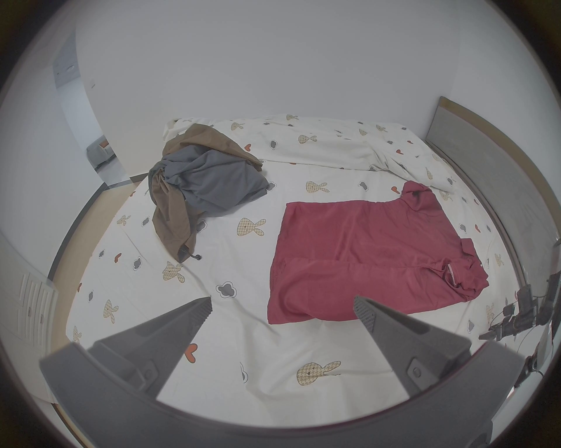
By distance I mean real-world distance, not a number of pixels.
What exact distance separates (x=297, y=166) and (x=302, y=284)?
47.8 cm

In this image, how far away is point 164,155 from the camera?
1.167 ft

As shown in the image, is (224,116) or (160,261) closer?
(160,261)

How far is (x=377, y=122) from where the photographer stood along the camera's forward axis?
82.5 cm

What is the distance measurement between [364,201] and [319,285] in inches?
11.80

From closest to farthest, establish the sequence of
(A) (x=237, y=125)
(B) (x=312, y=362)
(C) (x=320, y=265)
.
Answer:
(B) (x=312, y=362), (C) (x=320, y=265), (A) (x=237, y=125)

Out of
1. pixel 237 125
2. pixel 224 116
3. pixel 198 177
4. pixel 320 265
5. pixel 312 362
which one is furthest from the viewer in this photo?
pixel 224 116

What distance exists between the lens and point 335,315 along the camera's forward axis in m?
0.249

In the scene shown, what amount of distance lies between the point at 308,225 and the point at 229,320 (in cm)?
29.3

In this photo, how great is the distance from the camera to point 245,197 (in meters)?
0.481

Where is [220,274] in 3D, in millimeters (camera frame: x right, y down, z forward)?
(-142, 118, 338)

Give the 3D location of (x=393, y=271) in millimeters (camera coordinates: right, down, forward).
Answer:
(265, 109, 295)

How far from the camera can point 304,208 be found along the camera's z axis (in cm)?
43.6

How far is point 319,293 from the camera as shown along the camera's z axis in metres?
0.273

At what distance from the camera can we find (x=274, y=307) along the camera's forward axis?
0.257 metres

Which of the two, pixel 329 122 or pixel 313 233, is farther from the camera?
pixel 329 122

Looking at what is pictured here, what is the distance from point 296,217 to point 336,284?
20.3 cm

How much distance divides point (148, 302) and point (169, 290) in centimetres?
7.4

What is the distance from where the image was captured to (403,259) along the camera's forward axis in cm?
31.4

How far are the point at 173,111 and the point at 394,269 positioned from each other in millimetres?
1488

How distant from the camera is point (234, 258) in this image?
36.3 cm

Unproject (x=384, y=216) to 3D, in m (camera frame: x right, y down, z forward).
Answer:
(0.312, -0.025, 0.400)

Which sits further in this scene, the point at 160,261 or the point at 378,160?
the point at 378,160
